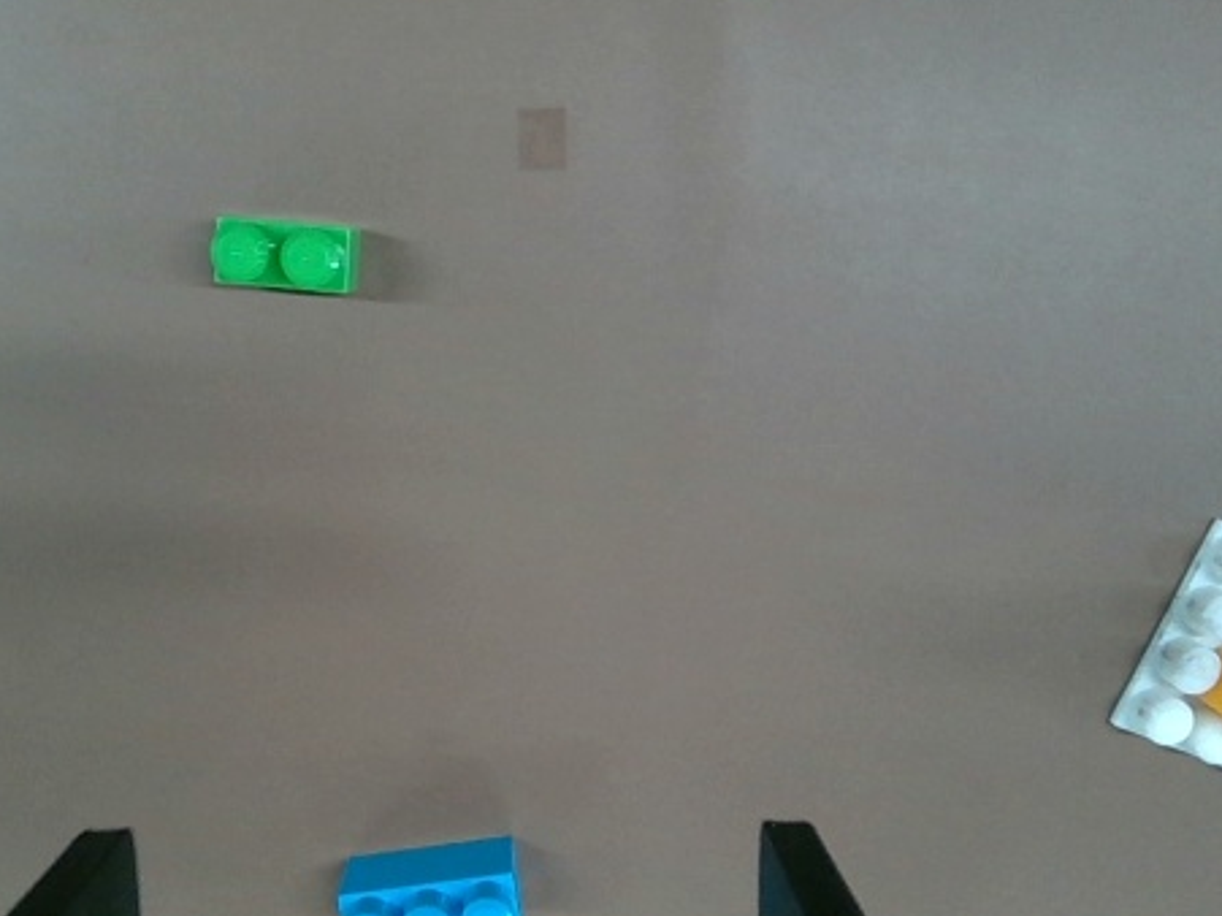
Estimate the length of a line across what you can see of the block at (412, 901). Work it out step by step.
Actual size ~ 9.4 cm
Endpoints: (341, 911), (518, 887)
Apparent size = sqrt((518 - 341)**2 + (911 - 887)**2) = 179 px
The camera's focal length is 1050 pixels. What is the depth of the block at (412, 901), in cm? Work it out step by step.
Depth = focal length * actual size / apparent size = 1050 * 9.4 / 179 = 55.1 cm
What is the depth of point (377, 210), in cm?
52.2
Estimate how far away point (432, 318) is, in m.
0.533
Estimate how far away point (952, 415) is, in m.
0.548
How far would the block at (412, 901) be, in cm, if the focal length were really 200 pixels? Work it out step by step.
Depth = focal length * actual size / apparent size = 200 * 9.4 / 179 = 10.5 cm
